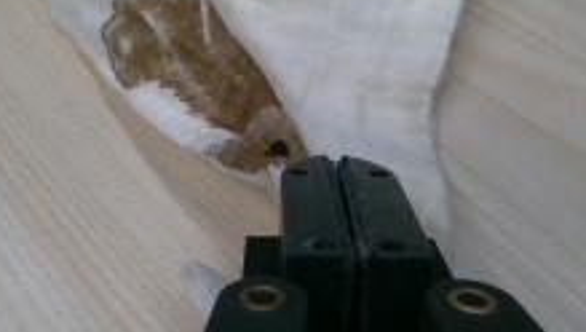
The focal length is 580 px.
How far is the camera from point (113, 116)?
0.485ft

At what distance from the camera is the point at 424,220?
0.410 ft

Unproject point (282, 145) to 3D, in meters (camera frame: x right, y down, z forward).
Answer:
(-0.002, -0.004, 0.126)

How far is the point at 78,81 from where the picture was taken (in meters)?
0.154

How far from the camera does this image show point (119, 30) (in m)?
0.154

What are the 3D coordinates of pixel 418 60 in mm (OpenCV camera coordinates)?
(30, -25, 140)

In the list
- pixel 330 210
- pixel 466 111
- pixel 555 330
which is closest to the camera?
pixel 330 210

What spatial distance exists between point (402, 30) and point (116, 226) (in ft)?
0.277

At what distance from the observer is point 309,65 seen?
0.142m

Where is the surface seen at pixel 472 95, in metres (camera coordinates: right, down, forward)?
(0.045, -0.018, 0.148)

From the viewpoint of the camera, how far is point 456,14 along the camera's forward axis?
151 mm

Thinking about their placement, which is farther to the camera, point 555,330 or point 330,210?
point 555,330

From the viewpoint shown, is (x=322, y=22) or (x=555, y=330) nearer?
(x=555, y=330)

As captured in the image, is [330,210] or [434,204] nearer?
[330,210]

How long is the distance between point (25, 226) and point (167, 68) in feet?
0.166

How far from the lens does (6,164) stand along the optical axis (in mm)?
143

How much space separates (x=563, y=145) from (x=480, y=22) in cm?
4.1

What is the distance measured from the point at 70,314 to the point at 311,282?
0.244 ft

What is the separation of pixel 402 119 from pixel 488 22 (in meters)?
0.049

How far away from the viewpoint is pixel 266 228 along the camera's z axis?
12.2cm

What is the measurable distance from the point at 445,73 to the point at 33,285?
0.359ft

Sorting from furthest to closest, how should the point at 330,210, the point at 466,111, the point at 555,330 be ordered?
1. the point at 466,111
2. the point at 555,330
3. the point at 330,210

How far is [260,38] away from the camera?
0.147 metres
